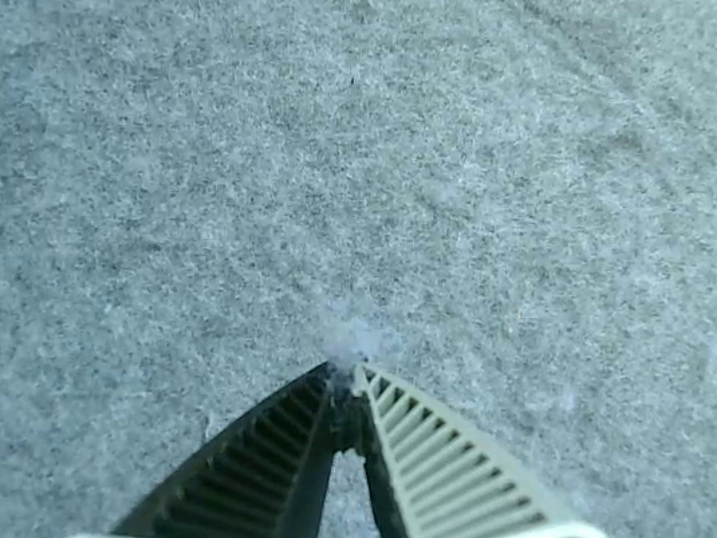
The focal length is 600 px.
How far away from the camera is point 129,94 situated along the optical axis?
7.45 inches

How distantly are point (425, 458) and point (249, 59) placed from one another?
13.9 cm

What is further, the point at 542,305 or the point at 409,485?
the point at 542,305

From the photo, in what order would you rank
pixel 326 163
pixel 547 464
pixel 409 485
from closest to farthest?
pixel 409 485, pixel 547 464, pixel 326 163

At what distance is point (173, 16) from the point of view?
0.193 meters

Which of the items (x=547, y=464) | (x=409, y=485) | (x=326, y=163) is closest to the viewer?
(x=409, y=485)

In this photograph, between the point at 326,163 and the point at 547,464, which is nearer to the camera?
the point at 547,464

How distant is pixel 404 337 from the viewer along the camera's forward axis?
16.9 cm

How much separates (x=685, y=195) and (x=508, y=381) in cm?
7.6

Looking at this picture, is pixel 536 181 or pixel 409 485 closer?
pixel 409 485

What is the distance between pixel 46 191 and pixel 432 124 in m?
0.117

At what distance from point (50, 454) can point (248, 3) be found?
0.145 m

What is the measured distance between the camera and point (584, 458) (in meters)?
0.161

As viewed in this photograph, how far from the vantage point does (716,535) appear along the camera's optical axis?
0.512ft

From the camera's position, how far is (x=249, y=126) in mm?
185

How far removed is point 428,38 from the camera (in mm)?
187

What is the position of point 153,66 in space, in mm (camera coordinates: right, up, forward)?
(-63, 62, 191)

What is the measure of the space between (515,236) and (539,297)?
0.019 metres

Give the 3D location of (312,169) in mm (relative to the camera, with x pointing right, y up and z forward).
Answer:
(-14, 29, 181)

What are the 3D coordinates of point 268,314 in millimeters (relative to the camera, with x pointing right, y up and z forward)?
(-26, -13, 173)

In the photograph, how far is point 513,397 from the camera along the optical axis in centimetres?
16.4

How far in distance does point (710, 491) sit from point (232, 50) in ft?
0.614

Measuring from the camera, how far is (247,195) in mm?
181
